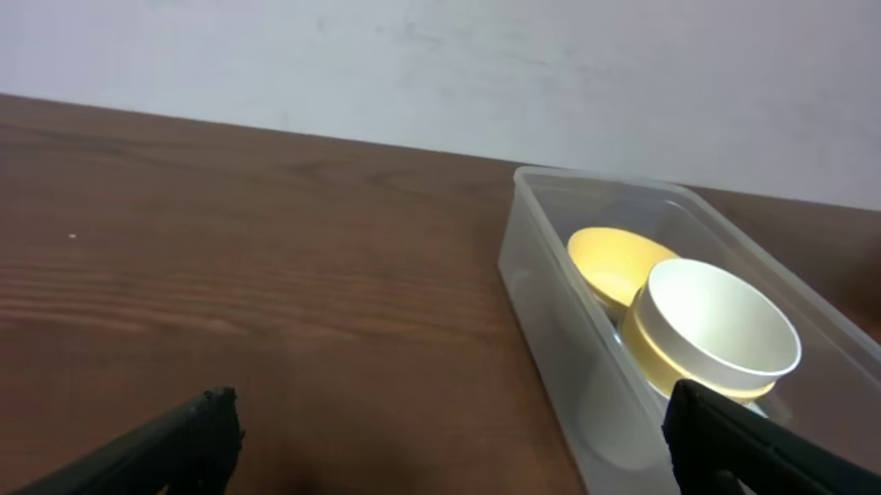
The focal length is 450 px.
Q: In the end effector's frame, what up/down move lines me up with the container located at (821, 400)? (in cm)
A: 15.2 centimeters down
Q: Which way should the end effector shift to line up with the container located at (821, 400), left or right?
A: right
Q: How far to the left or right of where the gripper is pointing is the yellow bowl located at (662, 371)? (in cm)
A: 10.6 centimeters to the right
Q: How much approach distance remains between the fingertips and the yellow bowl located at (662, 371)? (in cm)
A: 9.5 centimeters
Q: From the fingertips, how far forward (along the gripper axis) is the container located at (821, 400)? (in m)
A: 0.153 meters
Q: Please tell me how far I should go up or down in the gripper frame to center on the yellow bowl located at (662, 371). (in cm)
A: 7.4 centimeters down
